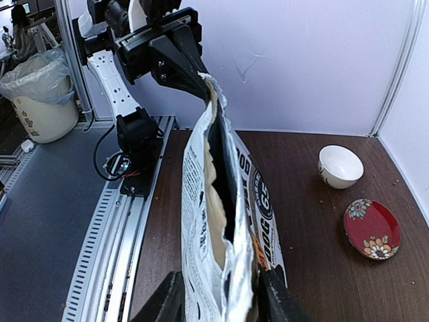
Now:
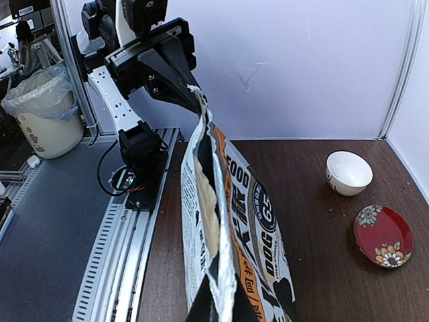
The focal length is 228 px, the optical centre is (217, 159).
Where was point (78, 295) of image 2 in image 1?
[71, 280]
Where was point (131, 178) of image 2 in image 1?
[125, 163]
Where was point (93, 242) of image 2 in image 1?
[87, 227]
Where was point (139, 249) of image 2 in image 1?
[133, 234]
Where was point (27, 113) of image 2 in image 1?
[23, 96]
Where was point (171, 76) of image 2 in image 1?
[179, 62]
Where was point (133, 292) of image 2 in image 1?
[127, 277]
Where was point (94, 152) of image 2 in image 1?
[89, 137]
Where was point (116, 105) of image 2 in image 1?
[115, 90]
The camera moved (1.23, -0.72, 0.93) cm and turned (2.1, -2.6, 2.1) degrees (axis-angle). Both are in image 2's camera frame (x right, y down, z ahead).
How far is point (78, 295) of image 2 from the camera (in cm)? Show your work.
Same point in image 1: (71, 280)
Lens distortion: too large to triangulate
Depth by eye: about 32.4 cm
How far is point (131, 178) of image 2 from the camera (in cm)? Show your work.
Same point in image 1: (125, 163)
Lens distortion: too large to triangulate
Depth by eye: about 55.9 cm
